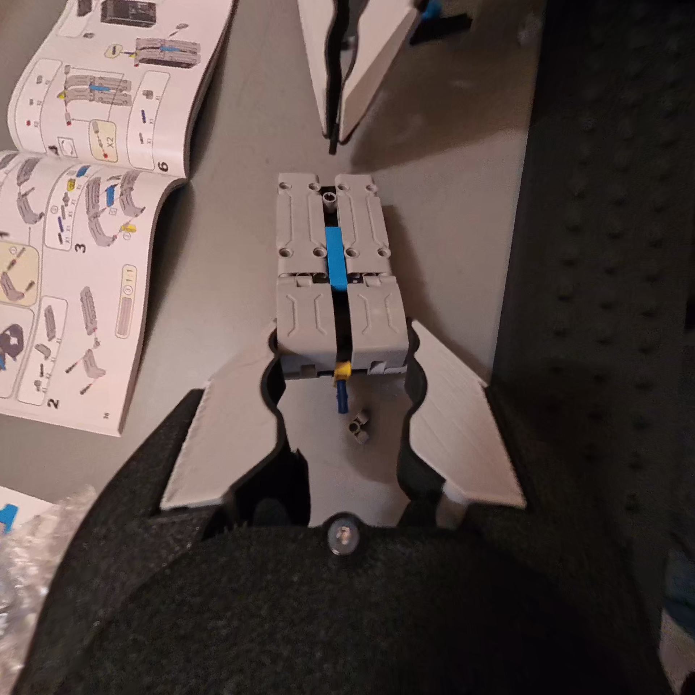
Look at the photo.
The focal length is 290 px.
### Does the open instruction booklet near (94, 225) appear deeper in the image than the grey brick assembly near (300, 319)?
Yes.

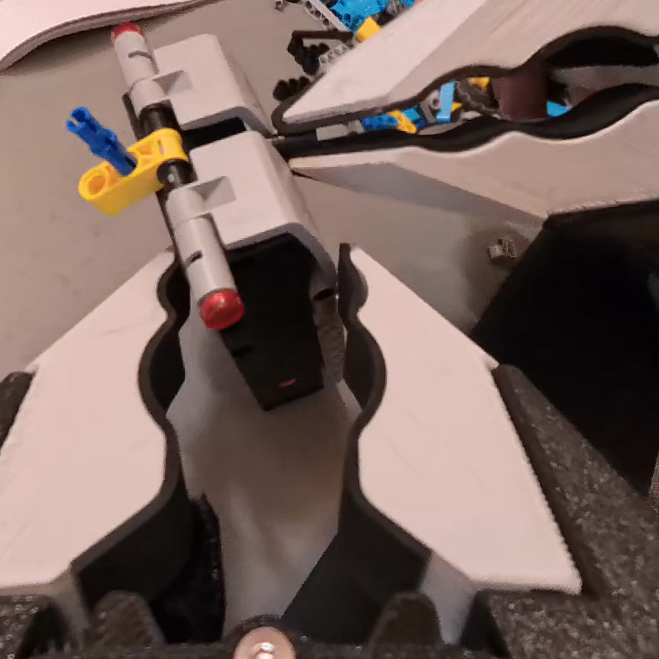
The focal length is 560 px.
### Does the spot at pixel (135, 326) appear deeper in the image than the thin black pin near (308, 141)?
No.

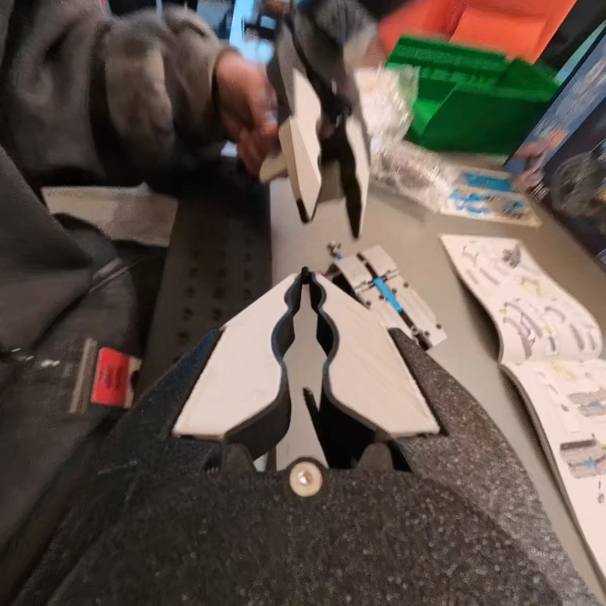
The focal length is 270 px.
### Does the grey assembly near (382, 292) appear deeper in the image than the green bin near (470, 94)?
No.

